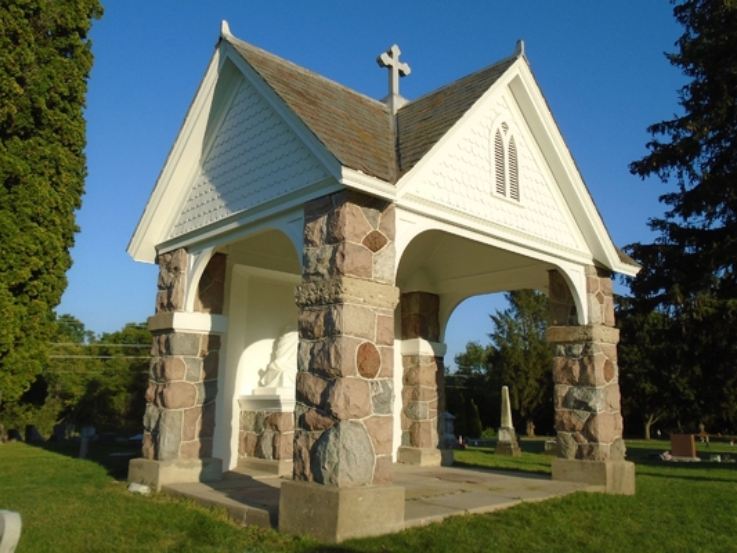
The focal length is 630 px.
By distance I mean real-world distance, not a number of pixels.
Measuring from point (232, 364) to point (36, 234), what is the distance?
23.6 ft

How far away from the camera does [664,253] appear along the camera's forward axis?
644 inches

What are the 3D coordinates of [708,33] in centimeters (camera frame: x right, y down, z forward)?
(849, -606, 1579)

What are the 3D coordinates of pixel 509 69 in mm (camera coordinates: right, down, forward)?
(1793, -2628, 8057)

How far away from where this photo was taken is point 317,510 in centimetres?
518

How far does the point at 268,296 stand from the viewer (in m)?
9.93

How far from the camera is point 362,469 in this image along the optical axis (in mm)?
5376

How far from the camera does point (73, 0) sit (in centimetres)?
1523

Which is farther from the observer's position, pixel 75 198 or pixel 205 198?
pixel 75 198

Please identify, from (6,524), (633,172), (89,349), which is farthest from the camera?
(89,349)

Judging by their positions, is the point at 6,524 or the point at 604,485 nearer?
the point at 6,524

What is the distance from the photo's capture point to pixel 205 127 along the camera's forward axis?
333 inches

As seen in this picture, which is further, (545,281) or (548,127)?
(545,281)

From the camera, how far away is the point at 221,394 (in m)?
9.06

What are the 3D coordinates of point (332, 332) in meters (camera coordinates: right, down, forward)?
(-0.32, 0.50, 5.67)

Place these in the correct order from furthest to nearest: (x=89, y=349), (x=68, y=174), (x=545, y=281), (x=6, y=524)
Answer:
(x=89, y=349) → (x=68, y=174) → (x=545, y=281) → (x=6, y=524)

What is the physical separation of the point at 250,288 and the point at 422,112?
367cm

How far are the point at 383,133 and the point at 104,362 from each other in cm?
4233

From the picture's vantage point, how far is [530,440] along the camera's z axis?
30.6 meters

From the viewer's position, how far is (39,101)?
14024 mm

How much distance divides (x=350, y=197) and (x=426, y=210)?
111cm

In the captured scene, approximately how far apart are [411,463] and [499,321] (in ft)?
91.6

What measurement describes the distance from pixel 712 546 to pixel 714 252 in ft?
38.7
